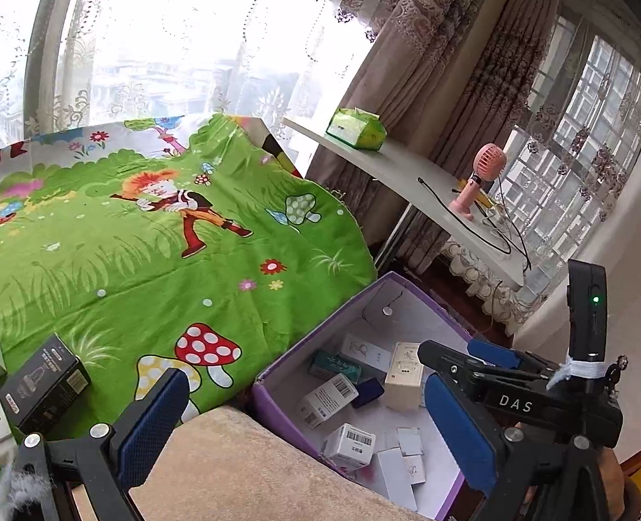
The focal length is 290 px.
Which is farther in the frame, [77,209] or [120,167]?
[120,167]

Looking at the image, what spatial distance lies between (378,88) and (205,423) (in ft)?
3.31

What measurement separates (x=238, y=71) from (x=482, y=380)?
2.628ft

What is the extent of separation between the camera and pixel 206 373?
22.8cm

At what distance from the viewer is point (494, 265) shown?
47.2 cm

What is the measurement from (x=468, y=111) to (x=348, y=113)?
95.4 centimetres

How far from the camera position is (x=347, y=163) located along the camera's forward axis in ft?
3.60

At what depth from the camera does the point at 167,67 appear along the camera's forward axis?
489mm

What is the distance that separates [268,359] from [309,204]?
0.28 m

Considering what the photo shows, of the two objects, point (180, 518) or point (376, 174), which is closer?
point (180, 518)

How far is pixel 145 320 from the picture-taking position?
0.788ft

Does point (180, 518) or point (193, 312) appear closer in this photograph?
point (180, 518)

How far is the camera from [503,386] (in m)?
0.12

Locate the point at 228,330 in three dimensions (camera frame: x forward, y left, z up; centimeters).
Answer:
(27.2, 9.3, -7.0)

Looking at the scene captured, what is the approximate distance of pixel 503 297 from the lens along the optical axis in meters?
1.47

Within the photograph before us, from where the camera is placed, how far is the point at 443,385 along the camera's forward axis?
3.63 inches

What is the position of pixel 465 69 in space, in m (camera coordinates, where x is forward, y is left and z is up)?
(0.987, -0.685, 0.914)

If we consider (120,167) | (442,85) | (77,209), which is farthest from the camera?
(442,85)

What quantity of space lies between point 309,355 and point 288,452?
20.9 cm

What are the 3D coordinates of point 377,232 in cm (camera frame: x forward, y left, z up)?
(145.2, -29.3, 14.5)

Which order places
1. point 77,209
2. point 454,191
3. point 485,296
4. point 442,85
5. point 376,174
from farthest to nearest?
point 485,296
point 442,85
point 454,191
point 376,174
point 77,209

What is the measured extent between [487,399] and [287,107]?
85.6 cm

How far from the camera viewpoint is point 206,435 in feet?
0.55
